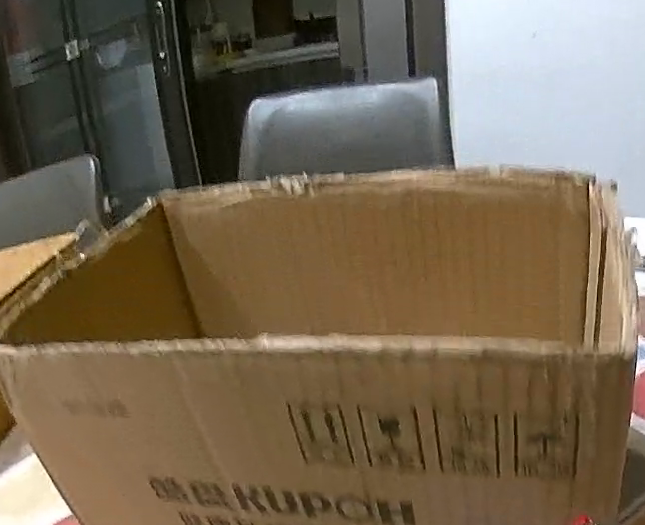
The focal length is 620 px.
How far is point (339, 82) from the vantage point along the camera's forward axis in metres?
3.444

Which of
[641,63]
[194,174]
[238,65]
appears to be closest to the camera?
[641,63]

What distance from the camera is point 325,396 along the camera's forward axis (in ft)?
0.554

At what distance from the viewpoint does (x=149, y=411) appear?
0.650 feet

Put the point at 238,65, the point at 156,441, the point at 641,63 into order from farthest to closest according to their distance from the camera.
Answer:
the point at 238,65 → the point at 641,63 → the point at 156,441

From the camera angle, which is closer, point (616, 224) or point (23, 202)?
point (616, 224)

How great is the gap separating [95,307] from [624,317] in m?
0.230

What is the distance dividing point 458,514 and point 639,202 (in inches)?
52.35

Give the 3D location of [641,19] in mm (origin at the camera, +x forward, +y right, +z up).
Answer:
(1135, 617, 565)

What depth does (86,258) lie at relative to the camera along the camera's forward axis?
278 mm

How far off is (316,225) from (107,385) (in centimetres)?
14.5

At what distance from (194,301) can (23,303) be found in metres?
0.131

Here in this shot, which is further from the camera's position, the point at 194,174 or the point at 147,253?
the point at 194,174

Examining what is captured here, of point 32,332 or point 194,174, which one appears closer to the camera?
point 32,332

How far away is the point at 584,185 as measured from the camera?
0.258 metres

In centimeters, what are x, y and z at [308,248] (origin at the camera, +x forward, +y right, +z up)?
(32.1, -0.8, 0.7)

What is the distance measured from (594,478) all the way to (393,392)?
62mm

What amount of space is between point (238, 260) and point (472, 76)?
1.115 m

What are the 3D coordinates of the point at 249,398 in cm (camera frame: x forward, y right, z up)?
(17.9, -2.2, -3.9)

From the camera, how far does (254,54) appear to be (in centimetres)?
366.9

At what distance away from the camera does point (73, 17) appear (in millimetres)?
1678

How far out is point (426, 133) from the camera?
1.043 m

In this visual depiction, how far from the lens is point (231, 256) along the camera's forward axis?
0.338 metres
